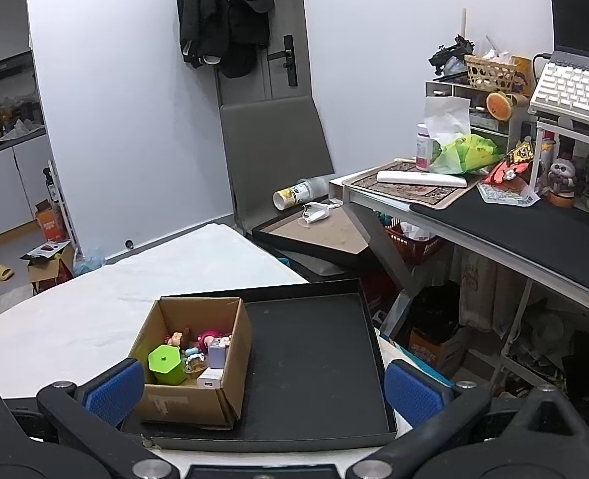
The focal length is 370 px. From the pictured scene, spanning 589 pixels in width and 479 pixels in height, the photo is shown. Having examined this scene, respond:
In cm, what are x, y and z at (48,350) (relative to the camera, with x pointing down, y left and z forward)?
(21.4, 48.5, 60.3)

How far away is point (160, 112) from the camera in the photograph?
1.668 metres

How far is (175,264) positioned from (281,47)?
938mm

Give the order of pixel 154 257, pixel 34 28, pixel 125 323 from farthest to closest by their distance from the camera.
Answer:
pixel 34 28 > pixel 154 257 > pixel 125 323

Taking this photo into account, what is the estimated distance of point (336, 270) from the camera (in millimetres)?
838

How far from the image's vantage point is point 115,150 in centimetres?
159.8

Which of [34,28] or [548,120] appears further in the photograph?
[34,28]

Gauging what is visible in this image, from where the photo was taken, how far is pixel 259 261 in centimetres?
85.6

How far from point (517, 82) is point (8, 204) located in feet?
9.814

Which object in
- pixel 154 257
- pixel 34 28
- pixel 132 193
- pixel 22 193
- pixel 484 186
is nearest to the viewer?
pixel 484 186

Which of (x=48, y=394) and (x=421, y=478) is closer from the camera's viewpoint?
(x=421, y=478)

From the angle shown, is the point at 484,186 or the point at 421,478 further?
the point at 484,186

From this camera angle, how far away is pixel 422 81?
902 millimetres

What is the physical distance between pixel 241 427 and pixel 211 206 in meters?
1.650

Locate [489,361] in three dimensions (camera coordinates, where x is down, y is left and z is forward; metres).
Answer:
(0.352, -0.599, 0.987)

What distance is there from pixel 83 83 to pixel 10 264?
4.275ft

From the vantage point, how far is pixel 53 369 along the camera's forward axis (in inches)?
22.00

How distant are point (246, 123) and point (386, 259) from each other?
61.1 cm

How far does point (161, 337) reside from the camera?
576 millimetres

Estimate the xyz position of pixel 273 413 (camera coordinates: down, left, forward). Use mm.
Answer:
(241, 26, 480)

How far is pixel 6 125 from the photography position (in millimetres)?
2160

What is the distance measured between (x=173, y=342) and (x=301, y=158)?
2.689 feet

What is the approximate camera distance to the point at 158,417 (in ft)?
1.447
